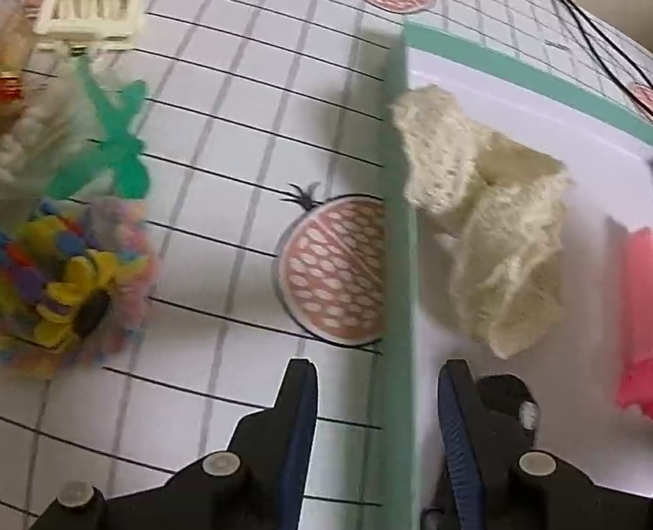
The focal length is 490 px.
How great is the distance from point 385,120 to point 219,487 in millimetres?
201

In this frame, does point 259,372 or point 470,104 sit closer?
point 259,372

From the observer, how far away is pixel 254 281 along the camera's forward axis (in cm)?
18.3

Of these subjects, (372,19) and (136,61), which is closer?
(136,61)

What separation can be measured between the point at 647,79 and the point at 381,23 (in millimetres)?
264

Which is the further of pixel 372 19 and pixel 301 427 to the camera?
pixel 372 19

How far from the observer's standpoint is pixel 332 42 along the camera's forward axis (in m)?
0.25

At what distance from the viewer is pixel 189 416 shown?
0.16m

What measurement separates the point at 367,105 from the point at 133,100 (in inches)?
4.53

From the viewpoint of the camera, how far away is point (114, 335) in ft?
0.49

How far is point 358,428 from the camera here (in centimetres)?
17.1

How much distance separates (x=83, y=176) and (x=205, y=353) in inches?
3.03

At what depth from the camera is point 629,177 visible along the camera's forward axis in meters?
0.28

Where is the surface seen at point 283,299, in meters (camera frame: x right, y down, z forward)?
(-0.016, 0.013, 0.183)

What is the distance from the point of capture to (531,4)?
342 mm

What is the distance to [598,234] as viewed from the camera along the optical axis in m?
0.25

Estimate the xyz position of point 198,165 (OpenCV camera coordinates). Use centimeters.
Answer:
(-5.4, -4.1, 19.5)
